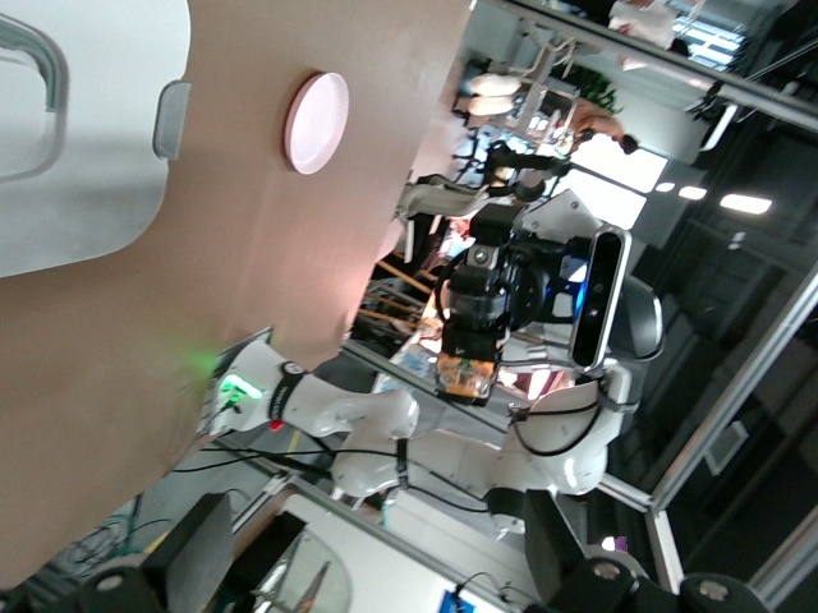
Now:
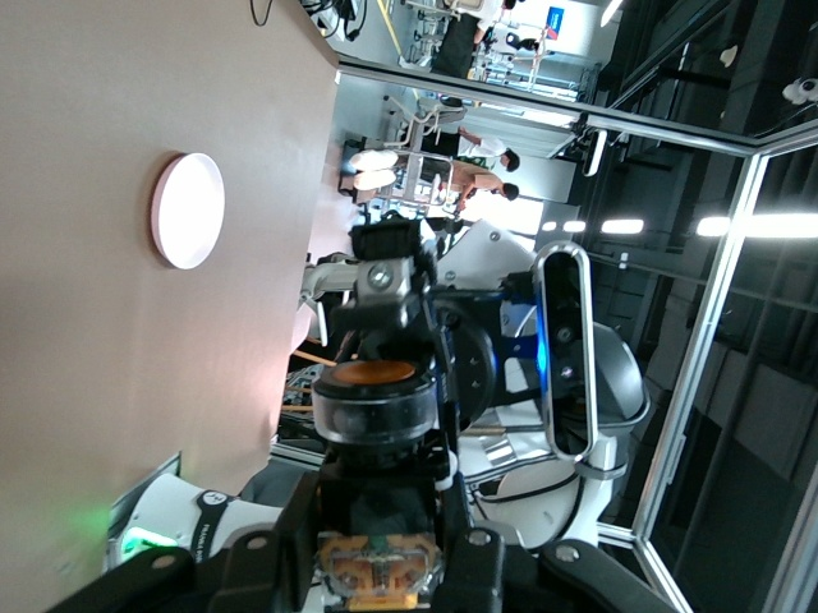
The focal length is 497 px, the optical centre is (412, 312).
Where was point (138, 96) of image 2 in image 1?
[295, 18]
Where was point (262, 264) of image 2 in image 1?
[367, 178]
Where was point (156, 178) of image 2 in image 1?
[296, 90]
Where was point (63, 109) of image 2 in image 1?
[239, 28]
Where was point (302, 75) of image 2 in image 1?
[439, 0]
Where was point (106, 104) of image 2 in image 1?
[270, 24]
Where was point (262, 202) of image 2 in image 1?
[379, 121]
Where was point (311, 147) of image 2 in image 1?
[433, 72]
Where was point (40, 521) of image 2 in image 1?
[172, 350]
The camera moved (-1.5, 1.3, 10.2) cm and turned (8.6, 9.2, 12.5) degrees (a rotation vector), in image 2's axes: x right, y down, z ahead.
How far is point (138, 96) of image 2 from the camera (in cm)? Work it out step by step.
In image 1: (295, 18)
Lens distortion: small
Without the rotation = (295, 18) rotated by (-8.6, -9.2, -12.5) degrees = (165, 136)
Parallax in y = 136 - 96 = 40 px
Pixels from centre = 136 - 312 = -176 px
Depth = (focal length * move down - pixels from centre * move ahead) / parallax = (497 * 1.3 - (-176) * 10.2) / 40 = (646.1 - (-1795.2)) / 40 = 2441.3 / 40 = 61.0 cm
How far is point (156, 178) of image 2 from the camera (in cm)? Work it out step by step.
In image 1: (296, 90)
Lens distortion: small
Without the rotation = (296, 90) rotated by (-8.6, -9.2, -12.5) degrees = (178, 203)
Parallax in y = 203 - 178 = 25 px
Pixels from centre = 203 - 312 = -109 px
Depth = (focal length * move down - pixels from centre * move ahead) / parallax = (497 * 1.3 - (-109) * 10.2) / 25 = (646.1 - (-1111.8)) / 25 = 1757.9 / 25 = 70.3 cm
